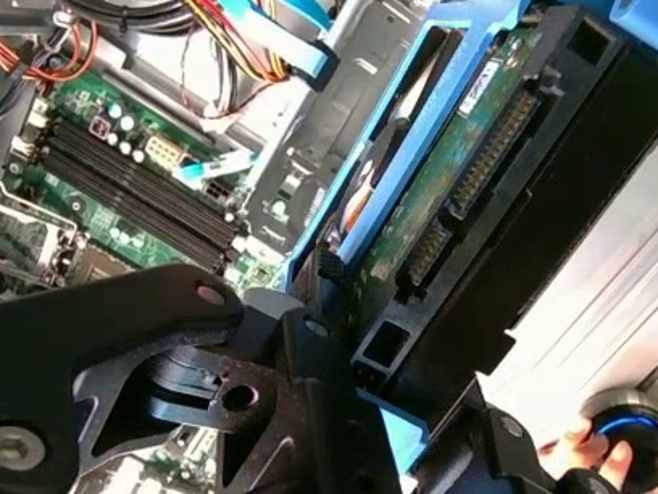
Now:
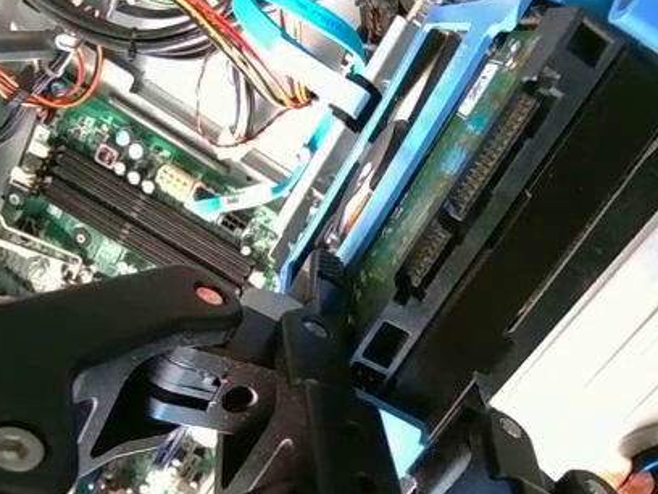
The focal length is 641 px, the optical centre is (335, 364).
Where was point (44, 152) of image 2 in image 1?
[42, 123]
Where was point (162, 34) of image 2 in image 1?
[150, 12]
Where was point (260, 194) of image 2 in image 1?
[239, 161]
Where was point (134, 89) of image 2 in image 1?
[126, 66]
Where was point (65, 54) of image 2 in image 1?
[62, 30]
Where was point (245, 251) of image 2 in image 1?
[229, 217]
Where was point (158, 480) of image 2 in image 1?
hidden
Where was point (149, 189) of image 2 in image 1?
[139, 159]
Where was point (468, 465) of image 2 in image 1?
on the gripper
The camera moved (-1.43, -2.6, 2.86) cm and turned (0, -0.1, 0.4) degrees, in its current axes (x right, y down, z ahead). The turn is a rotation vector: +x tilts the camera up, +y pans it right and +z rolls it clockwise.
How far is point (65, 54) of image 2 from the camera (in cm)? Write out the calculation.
Same point in image 1: (62, 30)
Lens distortion: small
Without the rotation = (62, 30) rotated by (0, 0.1, -0.4) degrees = (61, 32)
Disparity in y = 32 - 54 = -22 px
Pixels from centre = 32 - 364 = -332 px
Depth = (focal length * move down - pixels from centre * move ahead) / disparity = (641 * (-2.6) - (-332) * 2.86) / (-22) = (-1666.6 - (-949.52)) / (-22) = -717.08 / (-22) = 32.6 cm
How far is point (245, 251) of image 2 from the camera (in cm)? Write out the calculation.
Same point in image 1: (229, 217)
Lens distortion: small
Without the rotation = (229, 217) rotated by (0, 0.1, -0.4) degrees = (229, 218)
Disparity in y = 218 - 251 = -33 px
Pixels from centre = 218 - 364 = -146 px
Depth = (focal length * move down - pixels from centre * move ahead) / disparity = (641 * (-2.6) - (-146) * 2.86) / (-33) = (-1666.6 - (-417.56)) / (-33) = -1249.04 / (-33) = 37.8 cm
